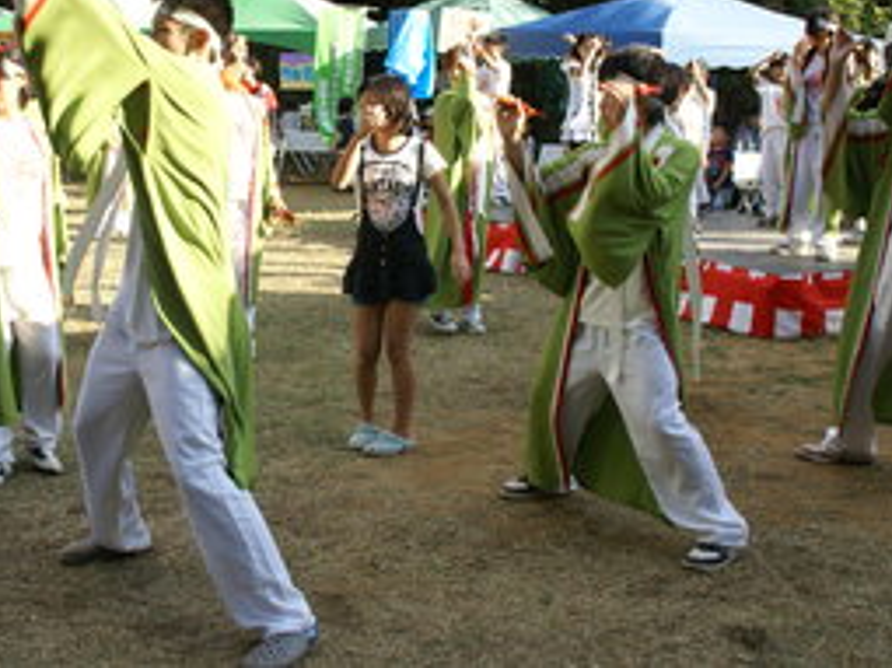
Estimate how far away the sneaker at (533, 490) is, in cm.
481.2
